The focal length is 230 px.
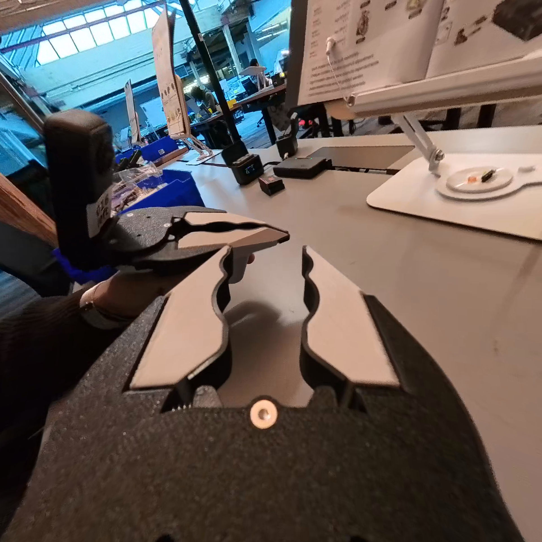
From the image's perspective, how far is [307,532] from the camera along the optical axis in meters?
0.037

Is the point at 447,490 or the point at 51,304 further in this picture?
the point at 51,304

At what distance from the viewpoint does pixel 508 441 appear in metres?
0.129

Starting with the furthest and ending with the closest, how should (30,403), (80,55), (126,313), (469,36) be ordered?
(80,55), (30,403), (126,313), (469,36)

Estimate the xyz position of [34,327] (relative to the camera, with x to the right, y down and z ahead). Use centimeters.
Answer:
(-25.8, 6.1, 24.8)

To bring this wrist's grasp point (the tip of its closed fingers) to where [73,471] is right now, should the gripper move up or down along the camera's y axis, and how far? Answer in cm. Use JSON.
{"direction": "down", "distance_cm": 5.5}

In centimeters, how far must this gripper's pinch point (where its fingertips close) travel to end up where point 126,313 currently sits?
18.7

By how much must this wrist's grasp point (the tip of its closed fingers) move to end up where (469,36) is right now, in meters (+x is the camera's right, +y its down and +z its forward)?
(0.150, -0.163, 0.020)

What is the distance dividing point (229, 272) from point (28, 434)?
35.5 cm

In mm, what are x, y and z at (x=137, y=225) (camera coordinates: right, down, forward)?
(-117, -40, 201)

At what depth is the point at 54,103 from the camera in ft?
16.299

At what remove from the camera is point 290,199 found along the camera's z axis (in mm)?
455

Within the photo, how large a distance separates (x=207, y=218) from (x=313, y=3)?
1.021ft

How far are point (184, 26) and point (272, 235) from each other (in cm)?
723.8

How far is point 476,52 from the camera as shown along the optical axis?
6.74 inches

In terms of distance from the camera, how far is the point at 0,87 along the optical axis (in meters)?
3.935

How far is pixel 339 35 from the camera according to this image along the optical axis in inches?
10.33

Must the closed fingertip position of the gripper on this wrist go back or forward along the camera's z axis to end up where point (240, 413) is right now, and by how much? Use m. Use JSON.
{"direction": "back", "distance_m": 0.098}

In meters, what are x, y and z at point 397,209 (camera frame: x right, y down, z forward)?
(0.172, -0.084, 0.310)

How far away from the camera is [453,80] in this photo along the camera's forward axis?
0.575 ft

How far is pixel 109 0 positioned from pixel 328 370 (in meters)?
7.095

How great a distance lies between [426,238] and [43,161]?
7.003 meters

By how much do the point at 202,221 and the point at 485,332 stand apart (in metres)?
0.249

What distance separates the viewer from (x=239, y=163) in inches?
22.90

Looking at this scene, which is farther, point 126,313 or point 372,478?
point 126,313

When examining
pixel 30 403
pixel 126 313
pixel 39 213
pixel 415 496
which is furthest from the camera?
pixel 39 213

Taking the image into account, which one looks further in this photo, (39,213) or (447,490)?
(39,213)
